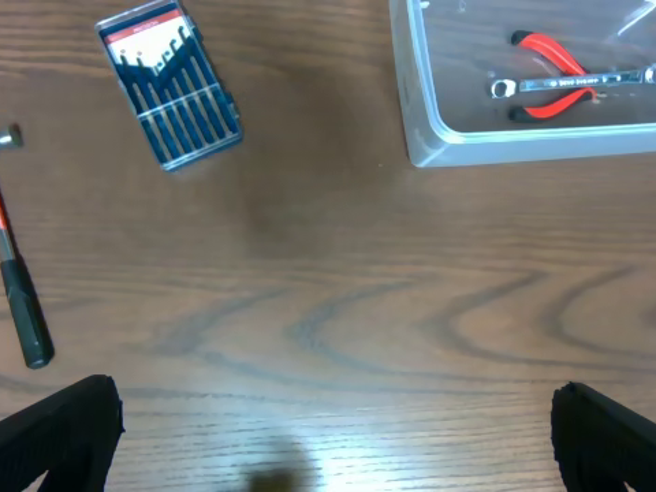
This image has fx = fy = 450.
Prompt: Give me the fingertip distance to the blue drill-bit case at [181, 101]. (in metres) Digits only.
Response: 0.320

Prompt: Left or right: which way must the jaws travel to line up with the dark rounded handle?
Response: left

Prompt: Project the fingertip-to-dark rounded handle vector onto the approach axis: how long is it, in metres? Digits only.
Response: 0.185

